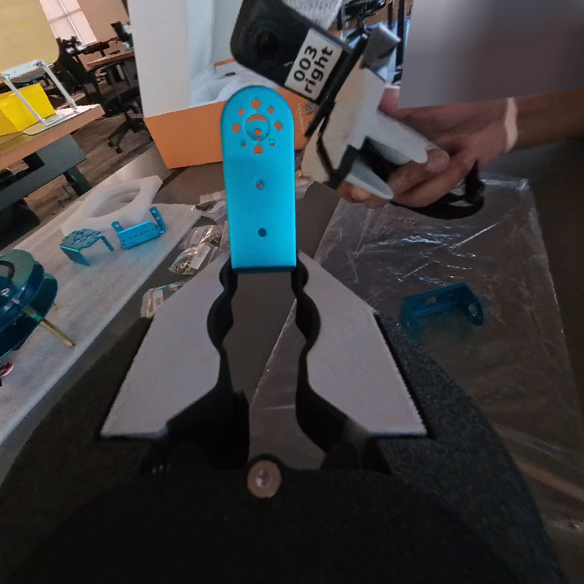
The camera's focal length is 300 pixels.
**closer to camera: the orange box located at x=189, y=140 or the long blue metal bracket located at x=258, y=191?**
The long blue metal bracket

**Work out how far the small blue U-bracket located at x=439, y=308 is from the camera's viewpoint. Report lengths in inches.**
8.9 inches

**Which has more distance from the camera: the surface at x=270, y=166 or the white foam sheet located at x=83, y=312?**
The white foam sheet located at x=83, y=312

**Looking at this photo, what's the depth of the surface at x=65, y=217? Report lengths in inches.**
18.0 inches

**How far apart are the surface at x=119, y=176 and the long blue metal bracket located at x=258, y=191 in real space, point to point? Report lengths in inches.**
22.2 inches

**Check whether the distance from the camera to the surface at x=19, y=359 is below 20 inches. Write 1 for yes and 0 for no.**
1

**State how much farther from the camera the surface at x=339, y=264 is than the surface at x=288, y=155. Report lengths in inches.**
6.8 inches

